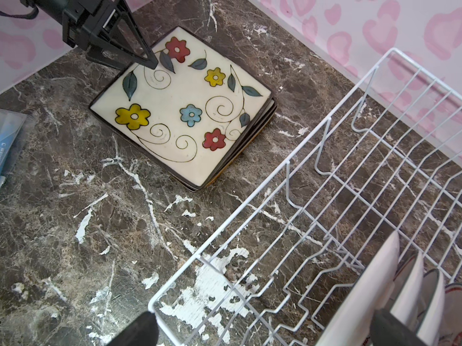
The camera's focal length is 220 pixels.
Operator: Relative to the gripper, is the dish rack at column 270, row 290 on the right or the left in this photo?
Robot: Right.
Operator: Locate the dish rack at column 270, row 290 first; is the square flowered plate at column 192, row 109 on its left or right side in the image?
Robot: Left.
Operator: Considering only the image's vertical axis, to reach the dish rack at column 270, row 290, which way does the square flowered plate at column 192, row 109 need to move?
Robot: Down.
